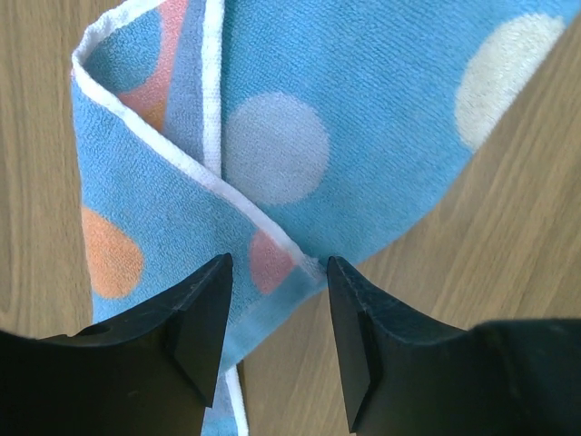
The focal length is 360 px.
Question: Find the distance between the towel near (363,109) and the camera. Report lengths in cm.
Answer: 14 cm

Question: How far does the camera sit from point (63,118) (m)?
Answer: 0.15 m

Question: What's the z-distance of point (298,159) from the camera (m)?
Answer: 0.15 m

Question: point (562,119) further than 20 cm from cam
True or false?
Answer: false

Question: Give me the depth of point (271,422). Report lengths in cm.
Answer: 21 cm

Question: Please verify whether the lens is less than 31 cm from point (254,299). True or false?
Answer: true

